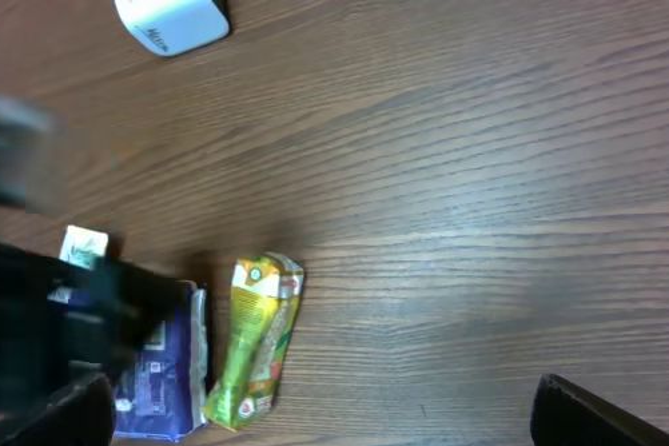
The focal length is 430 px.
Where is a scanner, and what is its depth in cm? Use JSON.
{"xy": [170, 20], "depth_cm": 39.5}
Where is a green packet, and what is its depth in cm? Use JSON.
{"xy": [254, 339], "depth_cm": 33.8}
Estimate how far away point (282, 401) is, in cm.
38.4
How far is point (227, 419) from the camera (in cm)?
33.6
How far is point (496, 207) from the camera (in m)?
0.34
